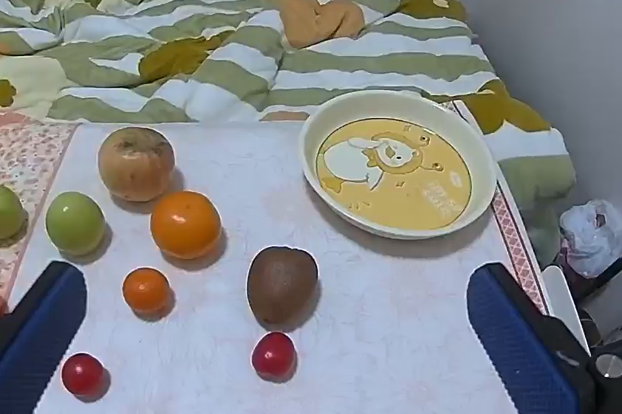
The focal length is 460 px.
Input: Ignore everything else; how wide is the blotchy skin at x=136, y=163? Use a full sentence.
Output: From the image, the width of the blotchy skin at x=136, y=163 is estimated at 0.072 m.
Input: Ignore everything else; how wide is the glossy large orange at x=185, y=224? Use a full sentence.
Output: Measured across, the glossy large orange at x=185, y=224 comes to 0.059 m.
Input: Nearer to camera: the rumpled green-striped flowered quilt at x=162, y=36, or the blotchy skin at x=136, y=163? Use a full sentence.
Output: Of the blotchy skin at x=136, y=163 and the rumpled green-striped flowered quilt at x=162, y=36, the one nearer the lens is the blotchy skin.
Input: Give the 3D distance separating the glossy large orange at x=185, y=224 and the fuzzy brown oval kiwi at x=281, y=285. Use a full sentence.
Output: A straight line from the glossy large orange at x=185, y=224 to the fuzzy brown oval kiwi at x=281, y=285 would be 0.091 m long.
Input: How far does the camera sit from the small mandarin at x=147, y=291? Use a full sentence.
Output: Along the camera's viewing axis, the small mandarin at x=147, y=291 is 0.322 m out.
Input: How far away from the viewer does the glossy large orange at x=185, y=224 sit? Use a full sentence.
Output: The distance from the camera to the glossy large orange at x=185, y=224 is 0.354 m.
